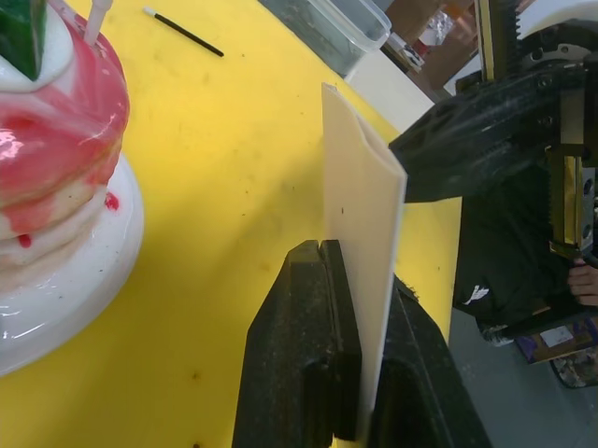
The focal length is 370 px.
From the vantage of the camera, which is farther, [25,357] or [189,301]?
[189,301]

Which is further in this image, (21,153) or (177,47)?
(177,47)

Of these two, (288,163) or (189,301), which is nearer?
(189,301)

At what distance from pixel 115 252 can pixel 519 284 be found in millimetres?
951

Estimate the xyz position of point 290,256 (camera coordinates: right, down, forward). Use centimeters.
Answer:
(-0.2, 0.8, 8.1)

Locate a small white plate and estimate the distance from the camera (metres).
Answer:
(84, 281), 0.126 metres

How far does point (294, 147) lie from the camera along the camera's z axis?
0.852 ft

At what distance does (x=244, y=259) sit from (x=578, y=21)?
0.554 feet

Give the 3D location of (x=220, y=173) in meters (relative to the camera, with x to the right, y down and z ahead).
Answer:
(-0.043, -0.027, 0.205)

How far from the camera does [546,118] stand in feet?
0.41

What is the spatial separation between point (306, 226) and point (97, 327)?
124mm

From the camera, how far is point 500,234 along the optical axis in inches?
34.15

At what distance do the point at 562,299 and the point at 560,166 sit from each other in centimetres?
91.5

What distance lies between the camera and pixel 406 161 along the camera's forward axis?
0.11 m

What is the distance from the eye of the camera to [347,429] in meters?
0.06

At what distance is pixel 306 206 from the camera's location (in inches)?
9.10

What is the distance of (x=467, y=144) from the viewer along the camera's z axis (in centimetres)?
11.2

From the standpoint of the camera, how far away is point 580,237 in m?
0.14
